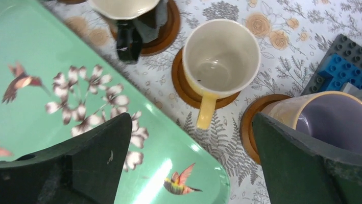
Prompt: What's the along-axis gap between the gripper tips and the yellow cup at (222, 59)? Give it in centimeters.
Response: approx. 16.0 cm

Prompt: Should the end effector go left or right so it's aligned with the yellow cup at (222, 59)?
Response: right

